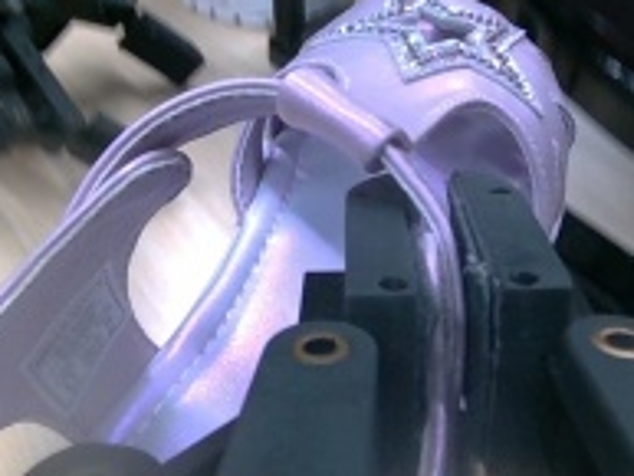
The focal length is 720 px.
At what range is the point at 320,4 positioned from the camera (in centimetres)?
38.4

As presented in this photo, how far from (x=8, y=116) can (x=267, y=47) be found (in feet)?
0.550

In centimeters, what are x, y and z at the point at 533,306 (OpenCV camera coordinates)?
(2.4, 0.7, 7.7)

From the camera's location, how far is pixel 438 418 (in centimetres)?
8.6

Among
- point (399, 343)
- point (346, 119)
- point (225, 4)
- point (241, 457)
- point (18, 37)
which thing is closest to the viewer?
point (241, 457)

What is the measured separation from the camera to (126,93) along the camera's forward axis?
0.371m

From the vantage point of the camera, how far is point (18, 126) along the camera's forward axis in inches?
10.68

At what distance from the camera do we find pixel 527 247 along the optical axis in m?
0.084

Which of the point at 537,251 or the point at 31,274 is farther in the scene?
the point at 31,274

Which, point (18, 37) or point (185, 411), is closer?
point (185, 411)

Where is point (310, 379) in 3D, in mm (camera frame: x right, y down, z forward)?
(0, 13, 67)

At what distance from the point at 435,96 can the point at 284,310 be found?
50 millimetres

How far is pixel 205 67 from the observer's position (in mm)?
386

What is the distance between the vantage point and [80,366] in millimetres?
151

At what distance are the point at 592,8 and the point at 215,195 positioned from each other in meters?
0.175

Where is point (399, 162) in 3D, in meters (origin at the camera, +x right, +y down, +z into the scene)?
(0.012, -0.011, 0.101)

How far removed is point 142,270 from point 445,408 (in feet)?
0.721

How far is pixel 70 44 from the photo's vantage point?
1.327 ft

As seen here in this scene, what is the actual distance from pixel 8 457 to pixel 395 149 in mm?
192

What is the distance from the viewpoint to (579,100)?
0.679 ft

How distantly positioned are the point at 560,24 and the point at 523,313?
16.3cm

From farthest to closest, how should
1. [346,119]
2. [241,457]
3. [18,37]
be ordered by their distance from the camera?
[18,37] → [346,119] → [241,457]
